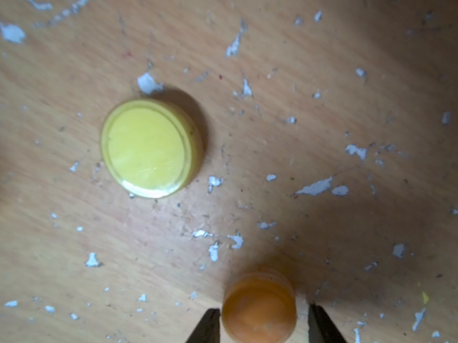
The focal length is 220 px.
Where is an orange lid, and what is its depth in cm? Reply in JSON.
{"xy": [260, 318], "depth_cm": 8.8}
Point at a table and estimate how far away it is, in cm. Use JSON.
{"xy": [399, 101], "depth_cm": 7.9}
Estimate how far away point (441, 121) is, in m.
0.081
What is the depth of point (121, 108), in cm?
7.5
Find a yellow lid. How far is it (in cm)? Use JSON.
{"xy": [150, 147], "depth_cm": 7.8}
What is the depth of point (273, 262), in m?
0.099
